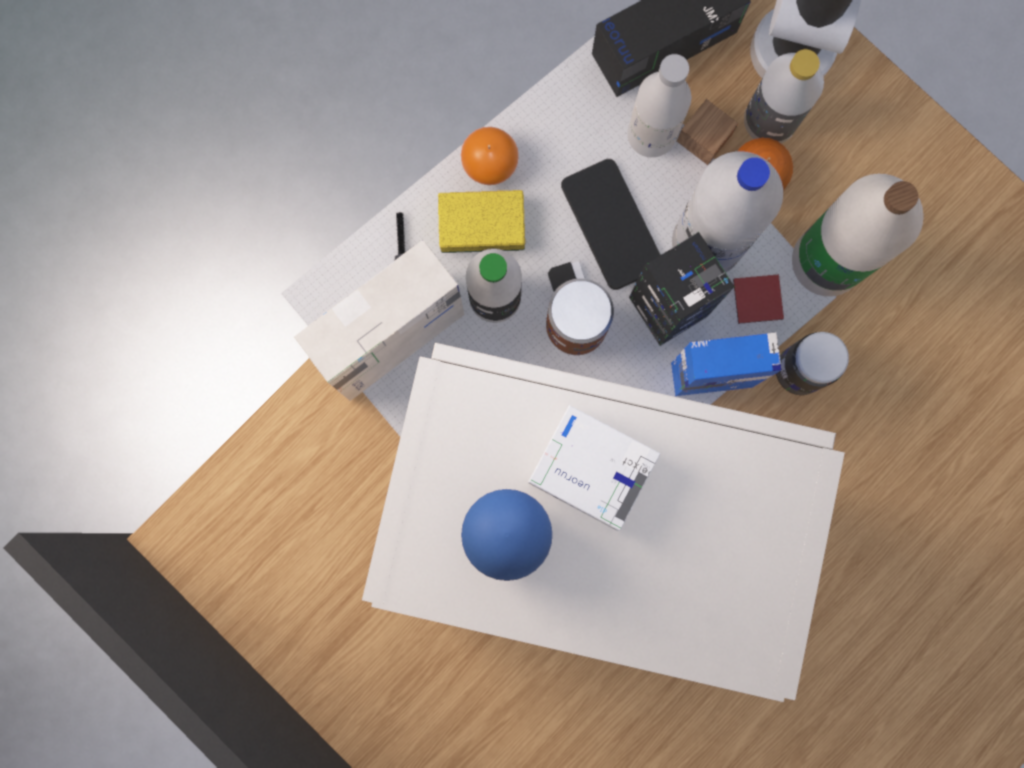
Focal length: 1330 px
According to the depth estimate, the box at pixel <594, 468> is 1.08 meters from the camera.
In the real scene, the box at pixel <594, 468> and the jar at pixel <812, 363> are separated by 0.49 meters, point to point.
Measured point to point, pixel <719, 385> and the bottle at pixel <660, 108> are 0.32 meters apart.
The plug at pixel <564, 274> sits 1.60 meters from the camera.
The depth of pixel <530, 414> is 1.11 meters.
